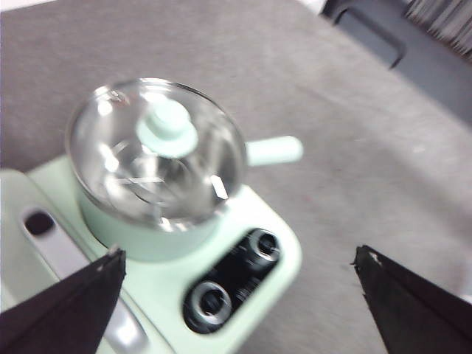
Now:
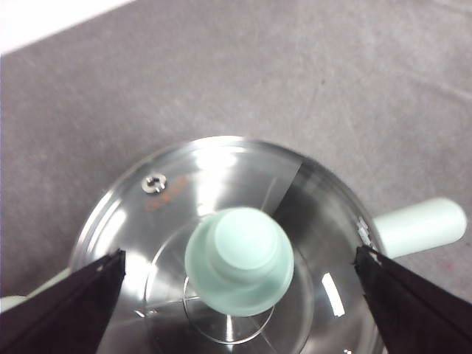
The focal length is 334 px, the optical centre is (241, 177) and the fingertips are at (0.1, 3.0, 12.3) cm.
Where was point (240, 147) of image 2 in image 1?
[169, 87]
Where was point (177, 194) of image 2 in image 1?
[130, 104]
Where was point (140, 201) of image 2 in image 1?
[109, 103]
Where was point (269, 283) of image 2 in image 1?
[182, 138]
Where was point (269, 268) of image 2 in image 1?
[182, 128]
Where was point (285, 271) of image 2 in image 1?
[191, 136]
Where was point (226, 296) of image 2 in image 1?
[158, 144]
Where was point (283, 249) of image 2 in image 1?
[190, 123]
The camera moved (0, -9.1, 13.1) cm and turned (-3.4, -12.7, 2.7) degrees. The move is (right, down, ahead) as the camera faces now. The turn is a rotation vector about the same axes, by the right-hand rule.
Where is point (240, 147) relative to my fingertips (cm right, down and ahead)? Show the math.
In image 1: (169, 87)
Lens distortion: small
Corrected for the turn = (169, 87) rotated by (3.4, 12.7, -2.7) degrees = (239, 70)
Disparity in y = 70 - 147 = -77 px
Pixels from centre = 70 - 177 = -107 px
Depth = (focal length * move down - pixels from centre * move ahead) / disparity = (334 * (-9.1) - (-107) * 13.1) / (-77) = (-3039.4 - (-1401.7)) / (-77) = -1637.7 / (-77) = 21.3 cm
Right of the camera = (x - centre x) * depth / focal length = (240 - 241) * 21.3 / 334 = -0.1 cm
Down from the camera = (y - centre y) * depth / focal length = (147 - 177) * 21.3 / 334 = -1.9 cm
Offset = (right, down, depth) - fingertips = (-0.1, -1.9, 21.3) - (0.1, 3.0, 12.3) = (-0.2, -4.9, 9.0) cm
Between the fingers? no
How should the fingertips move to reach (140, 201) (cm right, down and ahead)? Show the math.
In image 1: (109, 103)
Lens distortion: small
Corrected for the turn = (109, 103) rotated by (3.4, 12.7, -2.7) degrees = (184, 91)
Disparity in y = 91 - 201 = -110 px
Pixels from centre = 91 - 177 = -86 px
Depth = (focal length * move down - pixels from centre * move ahead) / disparity = (334 * (-9.1) - (-86) * 13.1) / (-110) = (-3039.4 - (-1126.6)) / (-110) = -1912.8 / (-110) = 17.4 cm
Right of the camera = (x - centre x) * depth / focal length = (140 - 241) * 17.4 / 334 = -5.3 cm
Down from the camera = (y - centre y) * depth / focal length = (201 - 177) * 17.4 / 334 = 1.3 cm
Offset = (right, down, depth) - fingertips = (-5.3, 1.3, 17.4) - (0.1, 3.0, 12.3) = (-5.4, -1.7, 5.1) cm
Between the fingers? no
